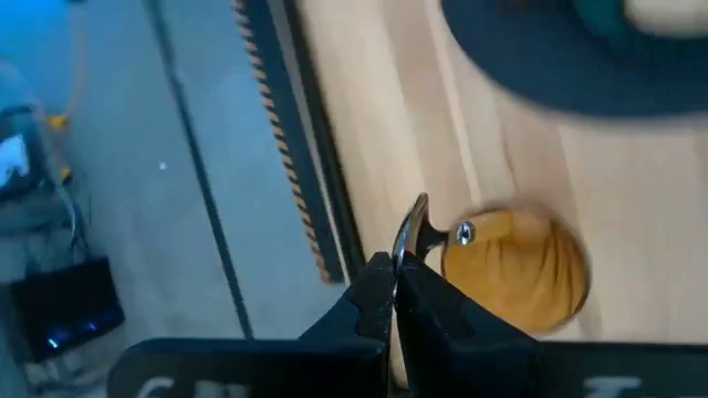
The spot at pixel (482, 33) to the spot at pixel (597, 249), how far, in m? Roughly 0.238 metres.
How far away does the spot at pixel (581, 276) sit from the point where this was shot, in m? Roughly 0.349 metres.
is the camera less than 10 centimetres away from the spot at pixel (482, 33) No.
